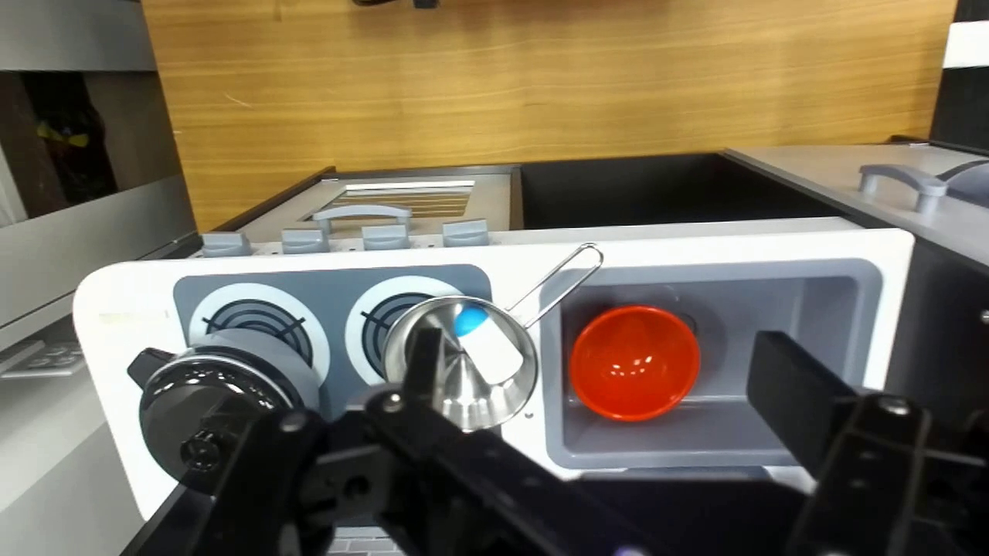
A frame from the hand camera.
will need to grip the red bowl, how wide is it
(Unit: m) 0.107
